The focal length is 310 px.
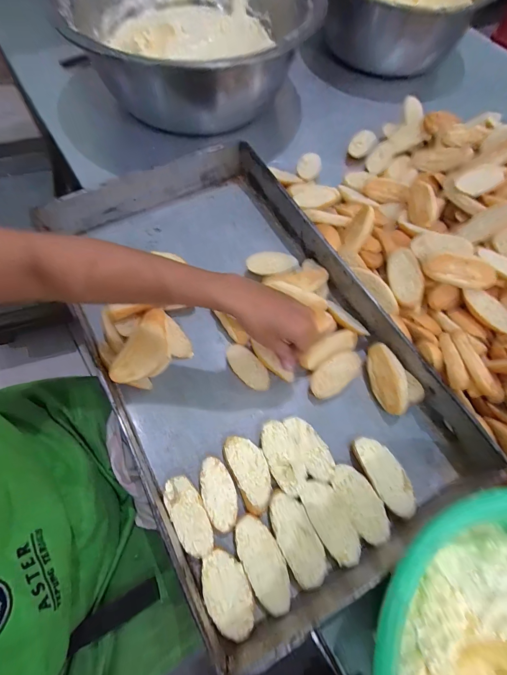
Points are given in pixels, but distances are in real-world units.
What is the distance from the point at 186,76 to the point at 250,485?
59.7cm

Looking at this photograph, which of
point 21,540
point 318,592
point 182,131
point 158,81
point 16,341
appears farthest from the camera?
point 16,341

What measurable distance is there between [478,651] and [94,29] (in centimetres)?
115.0

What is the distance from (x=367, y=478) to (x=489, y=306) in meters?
0.30

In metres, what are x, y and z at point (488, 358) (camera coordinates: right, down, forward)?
(0.311, 0.030, 0.431)

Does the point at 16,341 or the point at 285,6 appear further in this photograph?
the point at 16,341

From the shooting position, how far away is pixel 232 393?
429 millimetres

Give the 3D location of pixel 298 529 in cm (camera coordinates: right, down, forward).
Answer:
(5.1, 21.7, 34.5)

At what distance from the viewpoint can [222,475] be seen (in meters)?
0.37

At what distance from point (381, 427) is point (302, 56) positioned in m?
0.87

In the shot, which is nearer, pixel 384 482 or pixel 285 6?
pixel 384 482

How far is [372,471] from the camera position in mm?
376

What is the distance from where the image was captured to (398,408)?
41.5cm

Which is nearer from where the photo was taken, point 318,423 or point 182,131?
point 318,423

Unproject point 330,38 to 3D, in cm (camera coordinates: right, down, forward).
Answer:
(17.4, -68.5, 76.9)

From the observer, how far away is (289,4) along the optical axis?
66.0cm

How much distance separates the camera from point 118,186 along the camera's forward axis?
19.56 inches

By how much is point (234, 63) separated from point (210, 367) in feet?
1.53

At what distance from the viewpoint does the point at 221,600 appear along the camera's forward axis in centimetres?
30.5

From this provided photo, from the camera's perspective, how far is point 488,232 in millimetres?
487

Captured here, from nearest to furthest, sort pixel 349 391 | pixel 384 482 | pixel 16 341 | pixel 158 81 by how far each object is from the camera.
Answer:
pixel 384 482 < pixel 349 391 < pixel 158 81 < pixel 16 341

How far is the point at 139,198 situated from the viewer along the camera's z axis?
0.54 meters

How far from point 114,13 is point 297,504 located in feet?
3.27
